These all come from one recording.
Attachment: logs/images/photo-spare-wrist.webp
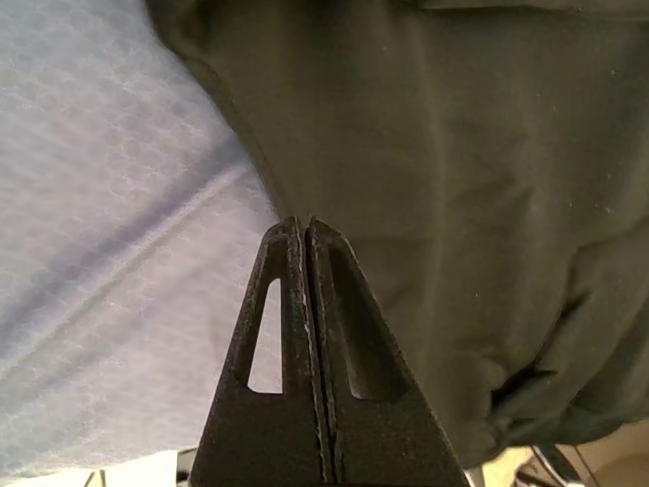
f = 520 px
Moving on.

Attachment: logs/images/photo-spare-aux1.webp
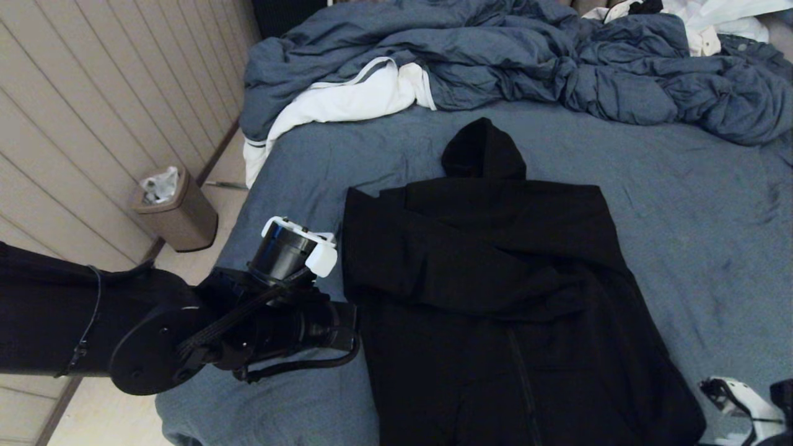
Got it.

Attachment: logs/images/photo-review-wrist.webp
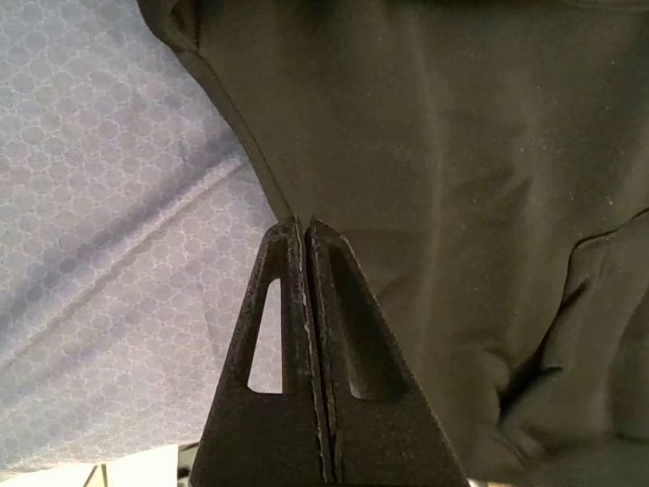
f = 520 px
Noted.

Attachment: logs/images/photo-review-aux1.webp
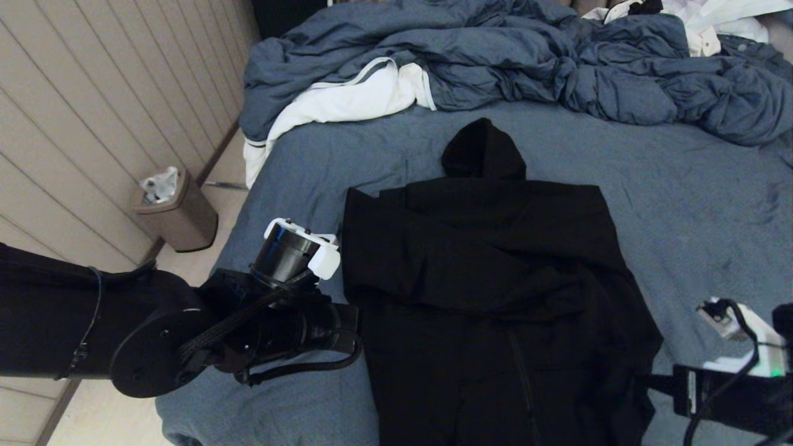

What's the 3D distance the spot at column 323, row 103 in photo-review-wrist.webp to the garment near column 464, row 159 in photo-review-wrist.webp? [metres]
0.073 m.
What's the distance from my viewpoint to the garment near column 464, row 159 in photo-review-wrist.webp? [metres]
0.233 m.
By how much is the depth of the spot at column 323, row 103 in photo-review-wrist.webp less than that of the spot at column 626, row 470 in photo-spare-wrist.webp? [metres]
0.985 m.
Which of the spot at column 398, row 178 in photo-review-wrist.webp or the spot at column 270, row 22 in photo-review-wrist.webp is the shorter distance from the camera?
The spot at column 270, row 22 in photo-review-wrist.webp.
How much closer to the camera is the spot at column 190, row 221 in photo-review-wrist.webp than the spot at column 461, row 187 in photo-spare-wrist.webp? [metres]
0.035 m.
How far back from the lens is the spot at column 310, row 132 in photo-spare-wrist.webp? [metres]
0.194 m.
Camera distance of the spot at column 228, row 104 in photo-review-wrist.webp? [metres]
0.181 m.
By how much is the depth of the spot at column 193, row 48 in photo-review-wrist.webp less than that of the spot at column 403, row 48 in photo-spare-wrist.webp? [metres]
0.030 m.
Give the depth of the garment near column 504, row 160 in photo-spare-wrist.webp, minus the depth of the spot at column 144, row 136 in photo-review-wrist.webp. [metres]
0.053 m.
